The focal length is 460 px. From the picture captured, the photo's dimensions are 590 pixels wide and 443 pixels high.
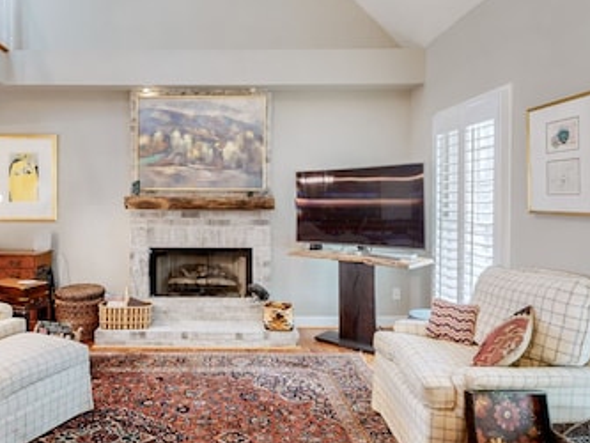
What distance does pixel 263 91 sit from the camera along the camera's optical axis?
4.55 metres

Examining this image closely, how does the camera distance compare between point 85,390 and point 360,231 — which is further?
point 360,231

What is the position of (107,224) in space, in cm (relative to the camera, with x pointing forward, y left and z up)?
(459, 197, -3)

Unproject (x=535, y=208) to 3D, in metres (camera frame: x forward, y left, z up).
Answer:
(3.02, -1.39, 0.09)

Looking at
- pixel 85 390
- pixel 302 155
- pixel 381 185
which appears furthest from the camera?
pixel 302 155

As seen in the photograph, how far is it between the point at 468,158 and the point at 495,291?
1230 millimetres

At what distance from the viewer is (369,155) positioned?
16.0ft

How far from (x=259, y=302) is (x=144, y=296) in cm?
114

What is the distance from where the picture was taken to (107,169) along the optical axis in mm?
4541

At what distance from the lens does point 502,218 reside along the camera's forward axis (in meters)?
3.36

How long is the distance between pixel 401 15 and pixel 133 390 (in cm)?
376

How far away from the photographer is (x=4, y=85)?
4021mm

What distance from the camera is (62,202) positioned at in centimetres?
450

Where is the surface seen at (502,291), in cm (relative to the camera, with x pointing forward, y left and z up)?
(285, -113, -39)

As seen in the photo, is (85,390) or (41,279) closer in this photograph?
(85,390)

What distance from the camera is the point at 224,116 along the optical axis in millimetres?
4520

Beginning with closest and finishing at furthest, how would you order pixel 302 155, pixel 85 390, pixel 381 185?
pixel 85 390 → pixel 381 185 → pixel 302 155

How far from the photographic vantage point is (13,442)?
220 cm

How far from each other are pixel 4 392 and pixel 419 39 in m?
4.22

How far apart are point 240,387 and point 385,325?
6.82 ft

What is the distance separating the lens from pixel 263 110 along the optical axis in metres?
4.58

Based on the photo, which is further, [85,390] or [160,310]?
[160,310]

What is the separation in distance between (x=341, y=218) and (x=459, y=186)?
3.26 ft
